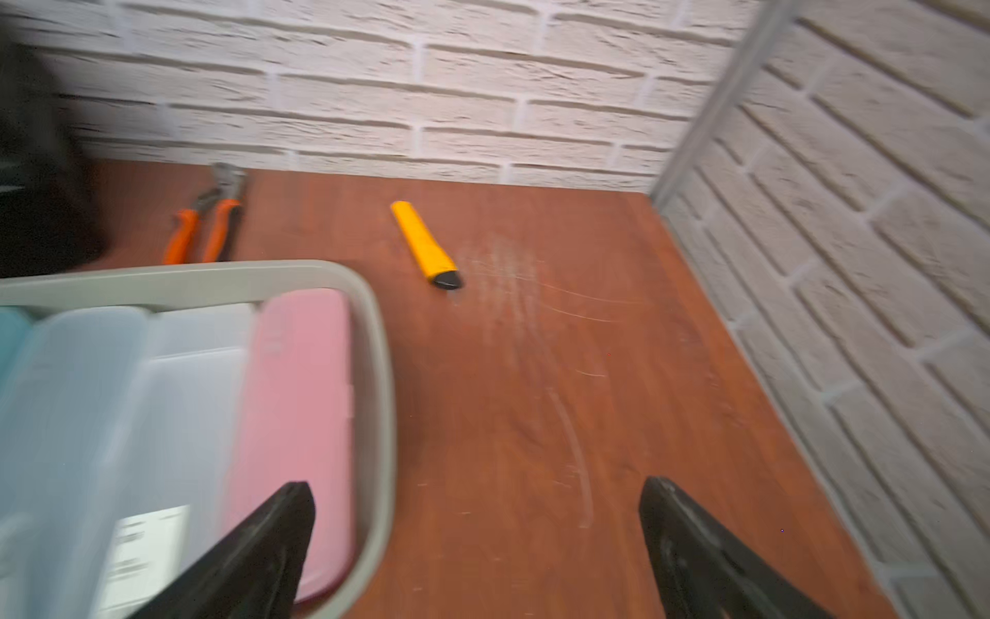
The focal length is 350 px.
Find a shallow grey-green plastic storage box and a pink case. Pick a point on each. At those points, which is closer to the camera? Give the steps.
Shallow grey-green plastic storage box: at (160, 289), depth ~ 29.7 cm
Pink case: at (294, 435), depth ~ 25.1 cm
Depths: 25.1 < 29.7
Closer to the camera: pink case
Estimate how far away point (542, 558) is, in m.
0.27
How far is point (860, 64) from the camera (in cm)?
32.6
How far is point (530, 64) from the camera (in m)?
0.43
